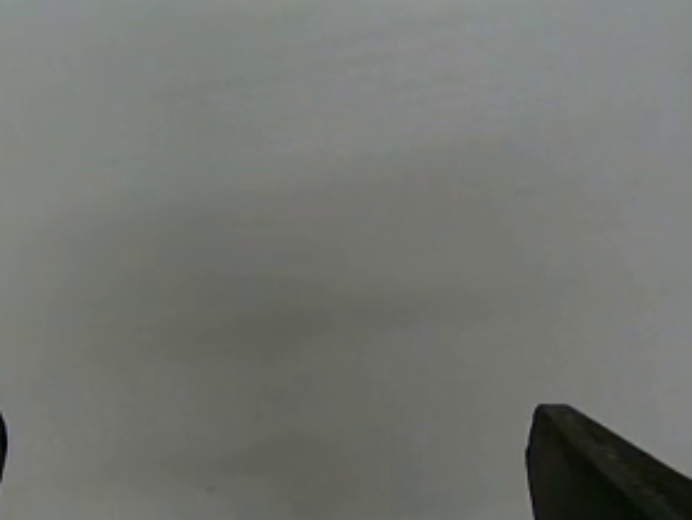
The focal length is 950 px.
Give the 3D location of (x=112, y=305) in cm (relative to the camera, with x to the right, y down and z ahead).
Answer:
(-8.1, 1.6, 32.7)

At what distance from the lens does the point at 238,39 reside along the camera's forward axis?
296 mm

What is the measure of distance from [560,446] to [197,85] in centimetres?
20.3

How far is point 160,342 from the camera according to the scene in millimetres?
333

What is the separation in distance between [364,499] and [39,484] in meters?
0.124

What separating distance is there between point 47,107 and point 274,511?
0.171 meters

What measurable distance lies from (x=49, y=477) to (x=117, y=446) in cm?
3.1

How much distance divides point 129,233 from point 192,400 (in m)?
0.067

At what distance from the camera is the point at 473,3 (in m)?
0.295

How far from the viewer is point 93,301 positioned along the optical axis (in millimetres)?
326

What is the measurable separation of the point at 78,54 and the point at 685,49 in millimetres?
188

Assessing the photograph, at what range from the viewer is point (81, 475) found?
1.153 feet

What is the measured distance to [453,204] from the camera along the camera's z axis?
0.317 meters

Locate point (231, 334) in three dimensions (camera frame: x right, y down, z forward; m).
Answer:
(-0.041, 0.027, 0.332)

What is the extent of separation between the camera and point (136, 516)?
0.359 metres

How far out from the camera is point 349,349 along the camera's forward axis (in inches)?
13.20

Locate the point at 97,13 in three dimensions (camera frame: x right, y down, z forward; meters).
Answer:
(-0.076, -0.076, 0.292)

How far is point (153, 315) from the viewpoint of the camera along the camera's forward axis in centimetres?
32.9
